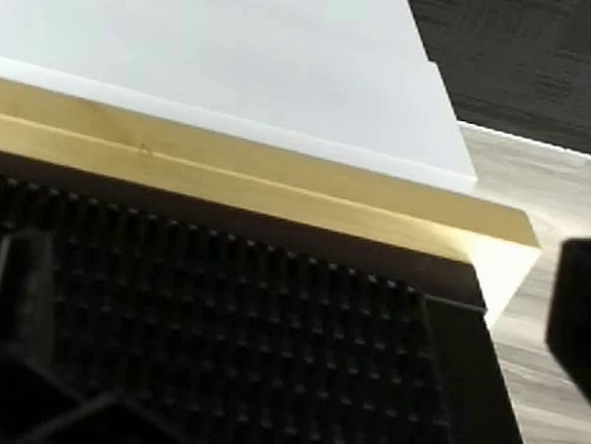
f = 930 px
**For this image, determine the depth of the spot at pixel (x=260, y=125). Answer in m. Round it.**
0.54

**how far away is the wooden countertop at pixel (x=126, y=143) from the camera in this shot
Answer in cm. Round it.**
49

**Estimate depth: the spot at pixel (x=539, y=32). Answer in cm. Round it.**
145

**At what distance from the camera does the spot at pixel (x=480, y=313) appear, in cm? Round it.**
51

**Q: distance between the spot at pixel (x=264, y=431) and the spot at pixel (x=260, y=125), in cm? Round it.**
21

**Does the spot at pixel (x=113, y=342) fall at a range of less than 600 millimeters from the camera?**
yes

